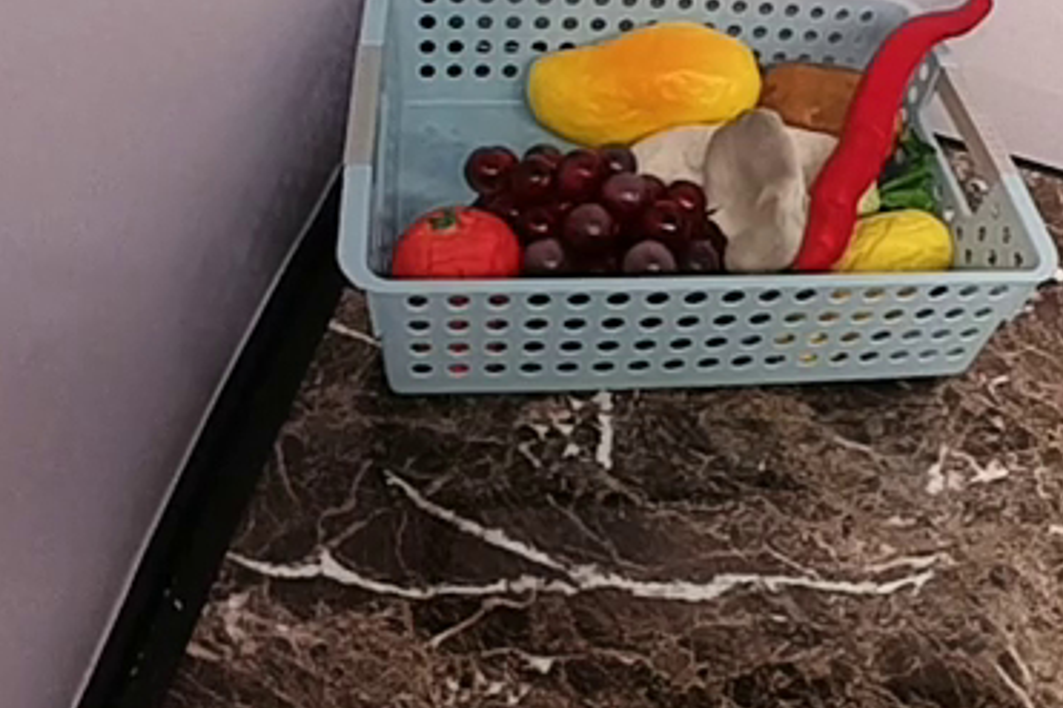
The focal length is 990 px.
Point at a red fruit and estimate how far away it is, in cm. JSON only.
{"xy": [457, 242], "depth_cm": 38.2}
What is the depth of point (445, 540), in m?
0.371
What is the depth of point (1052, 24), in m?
0.523
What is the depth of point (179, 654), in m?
0.325
